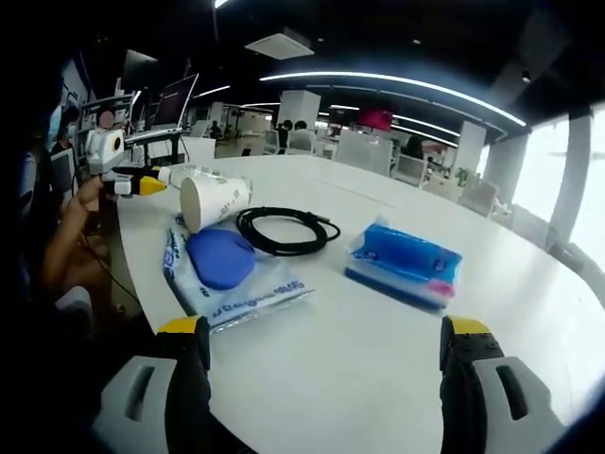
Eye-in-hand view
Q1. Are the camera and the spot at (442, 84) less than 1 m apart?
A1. nope

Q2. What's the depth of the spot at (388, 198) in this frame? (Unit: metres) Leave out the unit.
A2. 0.635

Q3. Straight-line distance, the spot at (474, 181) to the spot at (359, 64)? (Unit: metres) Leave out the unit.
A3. 3.098

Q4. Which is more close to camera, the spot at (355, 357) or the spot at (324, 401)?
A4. spot at (324, 401)

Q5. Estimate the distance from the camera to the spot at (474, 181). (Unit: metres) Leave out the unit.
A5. 2.003

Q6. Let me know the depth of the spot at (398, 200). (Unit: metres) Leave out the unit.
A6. 0.642

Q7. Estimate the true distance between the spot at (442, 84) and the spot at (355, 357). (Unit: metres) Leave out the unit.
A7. 4.472

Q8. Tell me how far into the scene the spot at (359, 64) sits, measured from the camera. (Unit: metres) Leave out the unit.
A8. 2.953

